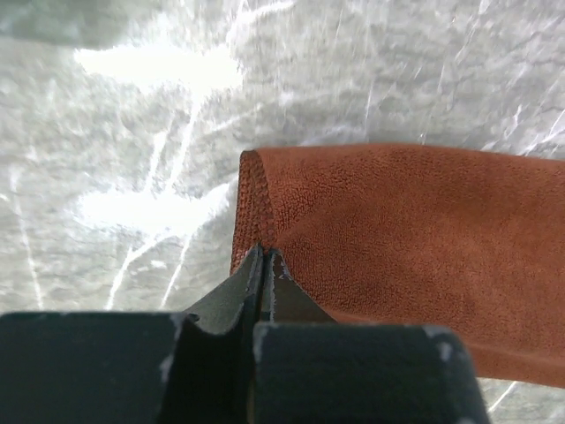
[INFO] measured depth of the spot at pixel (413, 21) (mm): 180
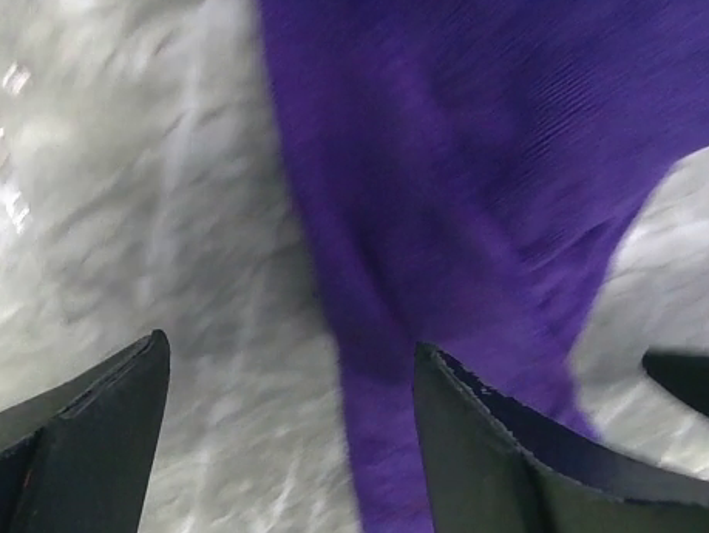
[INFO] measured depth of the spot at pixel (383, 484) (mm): 185
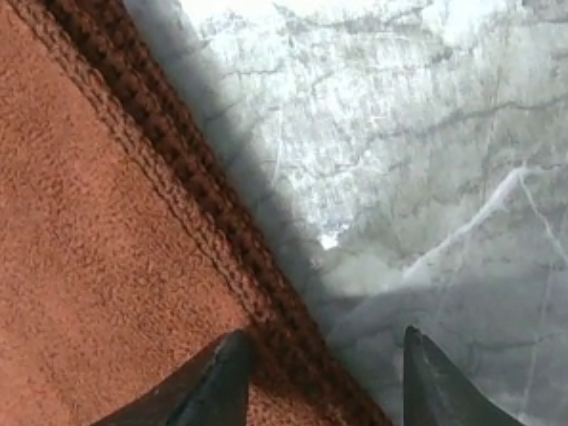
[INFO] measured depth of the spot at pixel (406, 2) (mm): 129
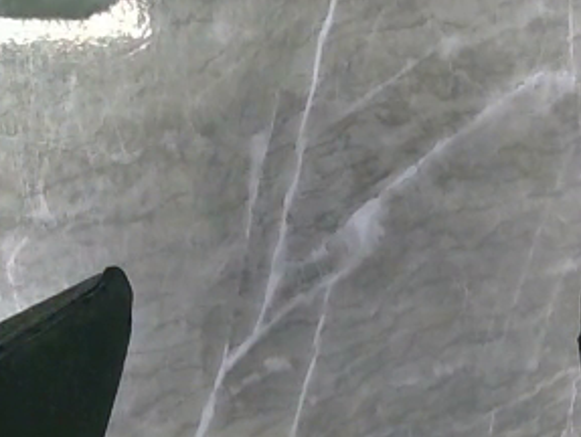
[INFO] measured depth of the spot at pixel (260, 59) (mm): 254
